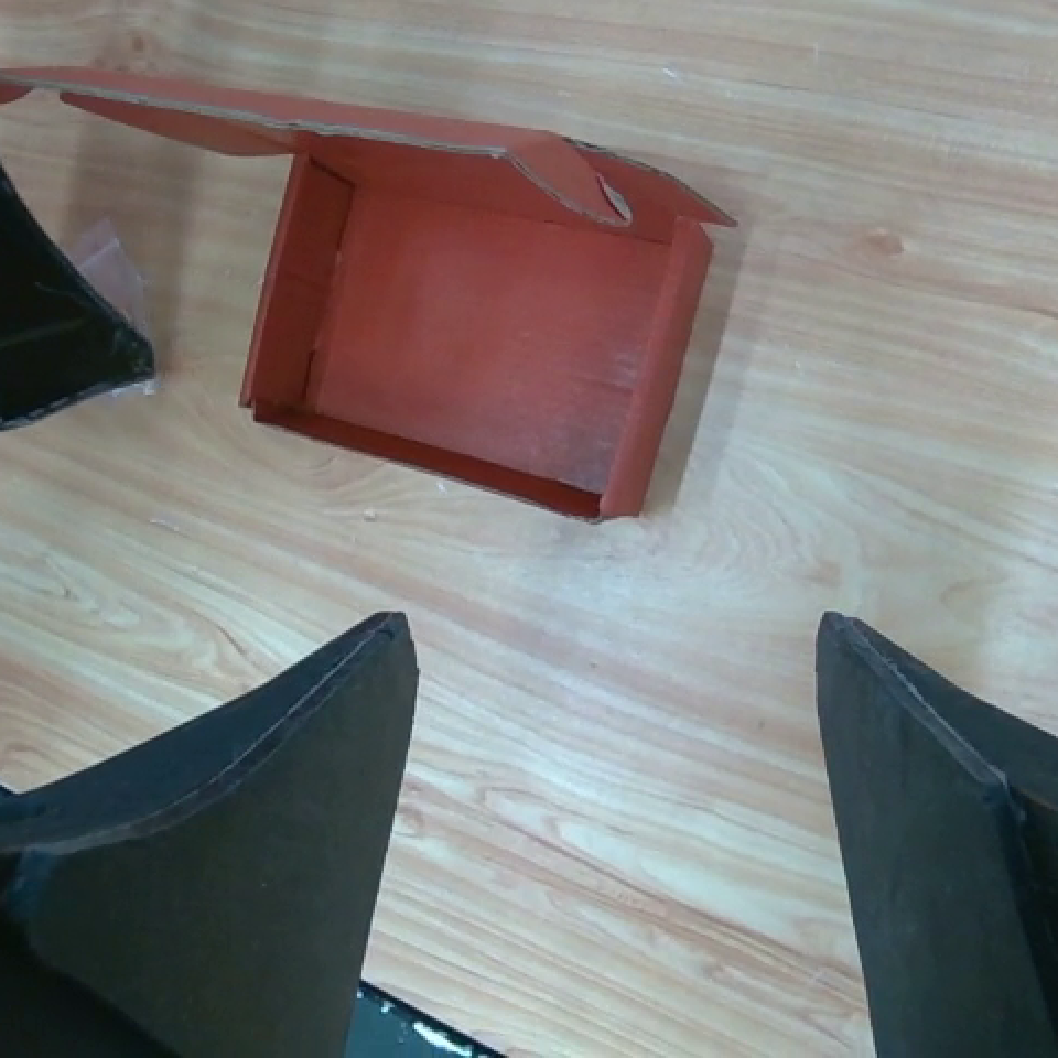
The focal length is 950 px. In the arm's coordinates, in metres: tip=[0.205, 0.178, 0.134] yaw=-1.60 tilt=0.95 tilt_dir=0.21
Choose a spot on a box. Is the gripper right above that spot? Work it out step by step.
Box: pixel (490, 254)
Where the gripper would land: (739, 602)
Gap right in the image: about -0.075 m
Gap up in the image: about 0.106 m
Image right, in the arm's axes = (cos(yaw), sin(yaw)) = (cos(-1.60), sin(-1.60)) = (-0.029, -1.000)
Image up, in the arm's axes = (-sin(yaw), cos(yaw)) = (1.000, -0.029)
Move = gap right * image right + gap up * image up = -0.075 * (-0.029, -1.000) + 0.106 * (1.000, -0.029) = (0.108, 0.072) m
Target = tip + move = (0.205, 0.178) + (0.108, 0.072) = (0.313, 0.250) m
Length of the move = sqrt(0.108^2 + 0.072^2) = 0.130 m
Lined up (within 0.02 m)? 0.130 >= 0.02, so no
